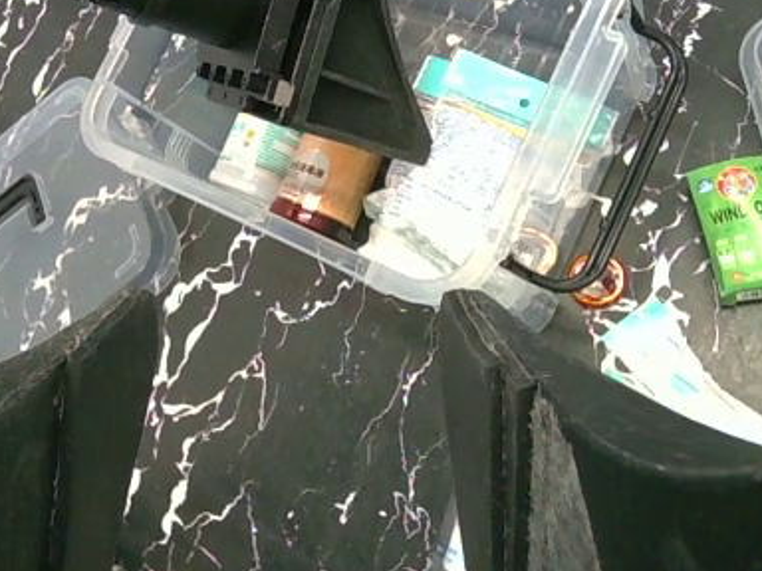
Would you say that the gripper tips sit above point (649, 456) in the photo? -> yes
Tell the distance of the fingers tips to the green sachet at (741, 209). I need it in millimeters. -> 245 millimeters
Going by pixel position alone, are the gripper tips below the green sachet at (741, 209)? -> yes
